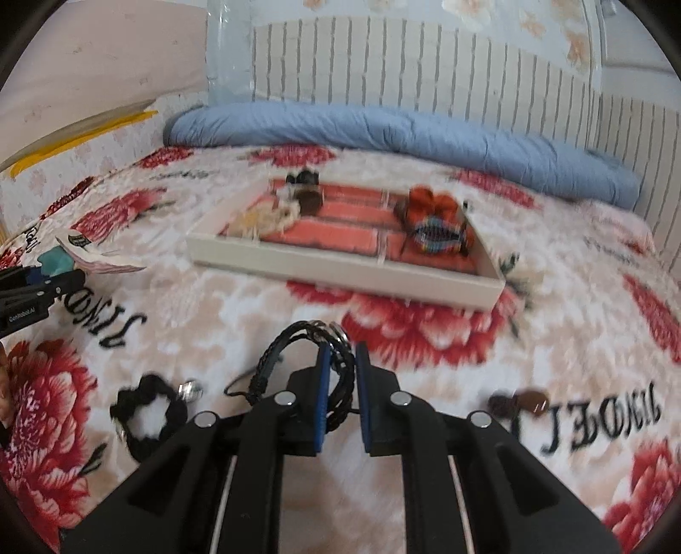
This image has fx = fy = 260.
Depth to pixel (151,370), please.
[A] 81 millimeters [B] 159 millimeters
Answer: [B] 159 millimeters
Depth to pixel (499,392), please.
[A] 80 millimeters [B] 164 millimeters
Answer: [B] 164 millimeters
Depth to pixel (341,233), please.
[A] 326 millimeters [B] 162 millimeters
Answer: [A] 326 millimeters
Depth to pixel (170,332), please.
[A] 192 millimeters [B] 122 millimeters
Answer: [A] 192 millimeters
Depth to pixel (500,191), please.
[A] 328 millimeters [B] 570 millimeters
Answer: [B] 570 millimeters
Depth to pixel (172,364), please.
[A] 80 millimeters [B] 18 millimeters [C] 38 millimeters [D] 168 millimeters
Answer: [D] 168 millimeters
